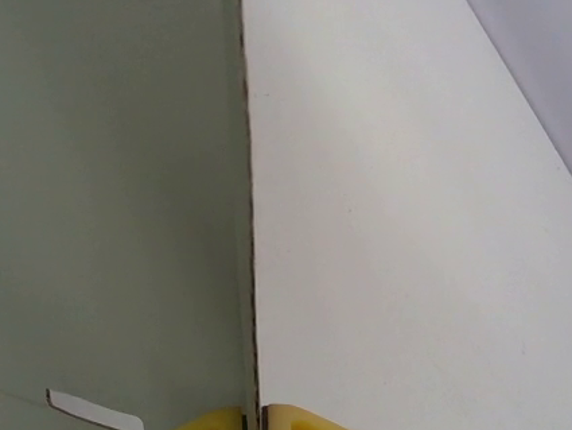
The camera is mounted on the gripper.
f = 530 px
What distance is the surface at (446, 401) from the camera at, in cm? 30.3 centimeters.
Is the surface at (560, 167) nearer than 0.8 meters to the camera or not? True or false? True.
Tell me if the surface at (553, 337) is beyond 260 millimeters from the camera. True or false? True.
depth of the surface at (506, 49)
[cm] 44.3 centimeters.
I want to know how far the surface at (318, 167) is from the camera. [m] 0.287 meters.
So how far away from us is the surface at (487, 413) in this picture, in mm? 323 millimeters.
